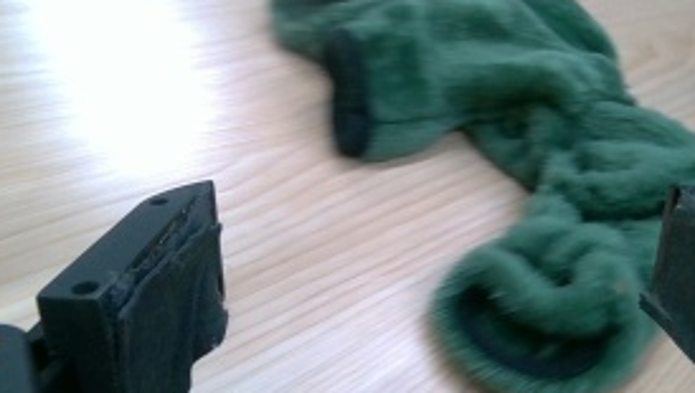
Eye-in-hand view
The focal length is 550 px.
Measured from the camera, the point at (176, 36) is 267mm away.
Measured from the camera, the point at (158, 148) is 210mm away.
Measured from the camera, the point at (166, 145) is 212mm away.
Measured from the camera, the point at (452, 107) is 230mm away.
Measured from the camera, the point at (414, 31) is 232mm away.
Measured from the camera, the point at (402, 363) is 159mm away.
